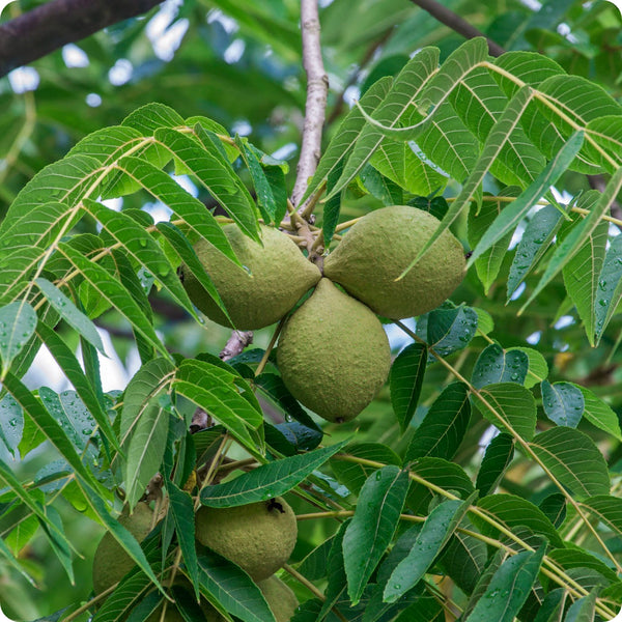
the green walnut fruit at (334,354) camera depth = 58 cm
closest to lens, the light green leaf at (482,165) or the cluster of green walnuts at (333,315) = The light green leaf
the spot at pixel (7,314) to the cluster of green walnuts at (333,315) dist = 16 cm
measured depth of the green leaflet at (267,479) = 53 cm
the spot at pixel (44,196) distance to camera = 56 cm
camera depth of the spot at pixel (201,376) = 53 cm
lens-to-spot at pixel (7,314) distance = 49 cm
